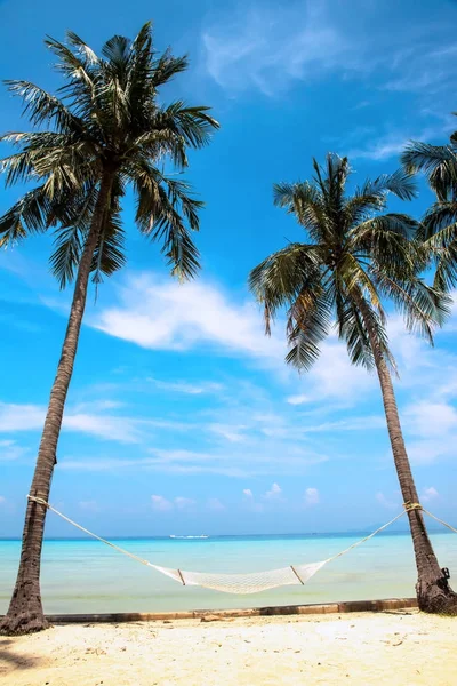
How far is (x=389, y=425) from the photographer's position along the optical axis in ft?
24.0

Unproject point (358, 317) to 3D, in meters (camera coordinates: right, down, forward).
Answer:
(2.38, -0.47, 8.90)

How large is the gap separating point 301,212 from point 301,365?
3.02 meters

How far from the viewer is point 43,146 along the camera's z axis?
23.6 ft

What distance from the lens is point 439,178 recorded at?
34.6 feet

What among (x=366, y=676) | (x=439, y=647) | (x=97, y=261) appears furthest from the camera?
(x=97, y=261)

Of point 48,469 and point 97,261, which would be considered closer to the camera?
point 48,469

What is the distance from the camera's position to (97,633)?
514 centimetres

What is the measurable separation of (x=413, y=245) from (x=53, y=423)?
607 cm

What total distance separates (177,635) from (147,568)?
547 inches

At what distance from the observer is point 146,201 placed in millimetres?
8016

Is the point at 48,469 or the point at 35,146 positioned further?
the point at 35,146

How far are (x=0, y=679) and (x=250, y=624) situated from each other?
2.89 m

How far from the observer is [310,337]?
9586 mm

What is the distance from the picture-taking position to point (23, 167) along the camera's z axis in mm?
7180

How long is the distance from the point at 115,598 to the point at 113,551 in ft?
93.0

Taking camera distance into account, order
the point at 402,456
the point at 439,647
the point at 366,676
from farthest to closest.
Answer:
the point at 402,456
the point at 439,647
the point at 366,676

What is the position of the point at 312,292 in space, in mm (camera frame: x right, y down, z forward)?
(1578, -955, 9109)

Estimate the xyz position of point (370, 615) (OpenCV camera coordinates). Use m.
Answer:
(1.80, 3.44, 6.12)

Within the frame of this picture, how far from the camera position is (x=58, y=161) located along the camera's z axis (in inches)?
259

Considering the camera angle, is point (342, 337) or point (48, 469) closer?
point (48, 469)

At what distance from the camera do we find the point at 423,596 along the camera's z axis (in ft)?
20.3

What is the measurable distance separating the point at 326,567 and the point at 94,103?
51.1ft
